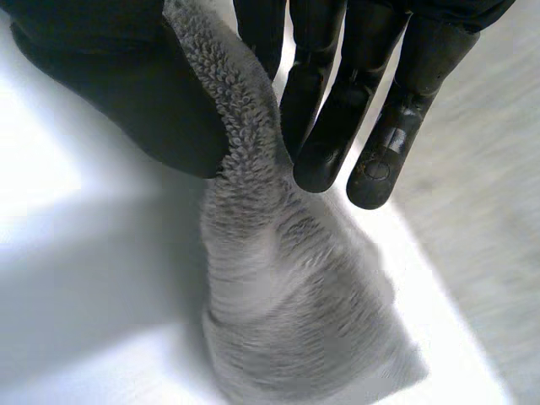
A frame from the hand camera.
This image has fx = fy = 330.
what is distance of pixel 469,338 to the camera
56.1 centimeters
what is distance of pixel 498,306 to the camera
54.9 centimeters
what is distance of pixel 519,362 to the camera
53.9 centimeters
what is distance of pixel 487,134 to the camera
53.9 centimeters
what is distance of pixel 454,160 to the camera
56.9 centimeters
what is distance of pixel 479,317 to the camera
56.5 centimeters
